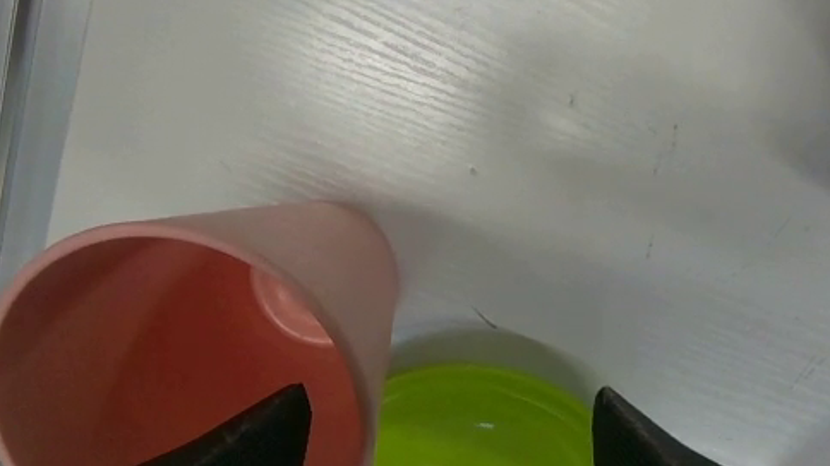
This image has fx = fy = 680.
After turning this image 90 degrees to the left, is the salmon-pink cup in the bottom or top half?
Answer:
Bottom.
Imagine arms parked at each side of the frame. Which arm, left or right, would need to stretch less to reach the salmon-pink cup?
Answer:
Left.
